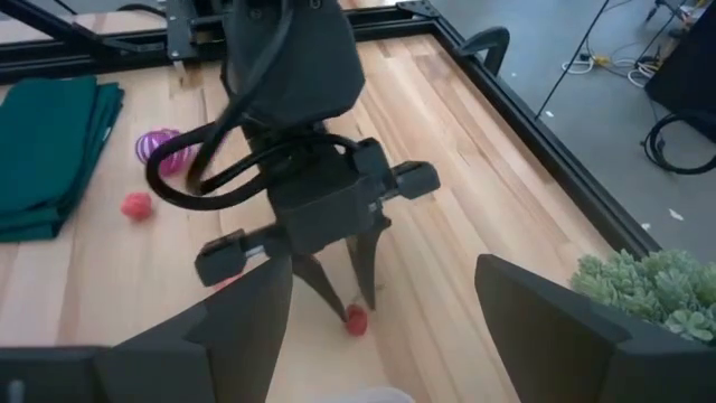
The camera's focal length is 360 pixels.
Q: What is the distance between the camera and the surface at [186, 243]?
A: Roughly 0.355 meters.
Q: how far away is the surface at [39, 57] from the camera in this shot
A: Roughly 0.496 meters.
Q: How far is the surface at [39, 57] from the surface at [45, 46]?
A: Roughly 0.019 meters.
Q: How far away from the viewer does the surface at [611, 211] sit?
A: Roughly 0.389 meters.
